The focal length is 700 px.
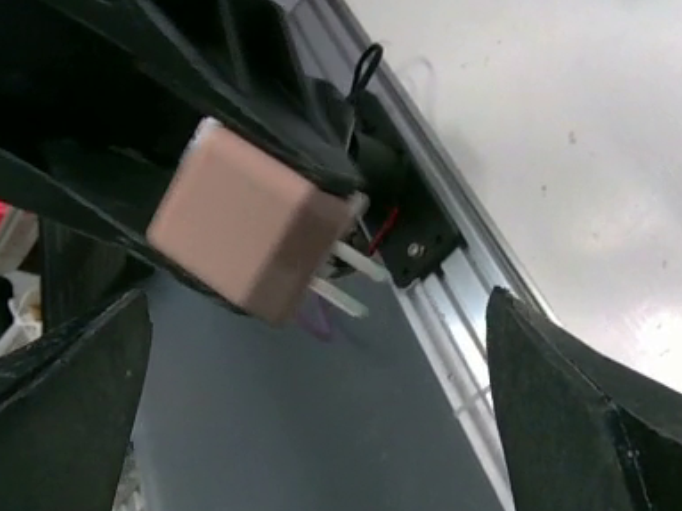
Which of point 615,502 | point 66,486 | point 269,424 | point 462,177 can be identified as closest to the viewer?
point 615,502

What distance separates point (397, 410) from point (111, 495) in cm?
44.1

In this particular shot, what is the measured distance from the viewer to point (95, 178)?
8.17 inches

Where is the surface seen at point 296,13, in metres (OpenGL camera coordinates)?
(-0.051, 0.277, -0.786)

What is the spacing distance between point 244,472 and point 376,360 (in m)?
0.195

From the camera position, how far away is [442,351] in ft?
1.749

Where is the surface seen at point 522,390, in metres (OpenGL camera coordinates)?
(0.030, -0.022, -0.116)

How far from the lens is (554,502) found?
99 mm

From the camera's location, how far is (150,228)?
0.188 metres

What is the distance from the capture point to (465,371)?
51.4cm

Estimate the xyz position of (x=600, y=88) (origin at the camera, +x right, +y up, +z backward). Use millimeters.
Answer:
(182, 117, -482)

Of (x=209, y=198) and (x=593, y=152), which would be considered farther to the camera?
(x=593, y=152)

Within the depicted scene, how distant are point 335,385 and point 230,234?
0.447 meters

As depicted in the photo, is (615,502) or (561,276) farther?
(561,276)

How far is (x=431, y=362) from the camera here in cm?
53.8

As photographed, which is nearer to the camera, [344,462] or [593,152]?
[593,152]

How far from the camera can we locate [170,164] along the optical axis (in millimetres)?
251

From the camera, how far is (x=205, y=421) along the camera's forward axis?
741 mm

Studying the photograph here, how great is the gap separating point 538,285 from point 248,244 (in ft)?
1.142

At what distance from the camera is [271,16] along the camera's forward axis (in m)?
0.216

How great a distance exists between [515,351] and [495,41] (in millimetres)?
492

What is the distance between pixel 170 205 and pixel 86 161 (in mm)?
47

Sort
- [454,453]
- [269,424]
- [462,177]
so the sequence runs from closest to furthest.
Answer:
1. [454,453]
2. [462,177]
3. [269,424]
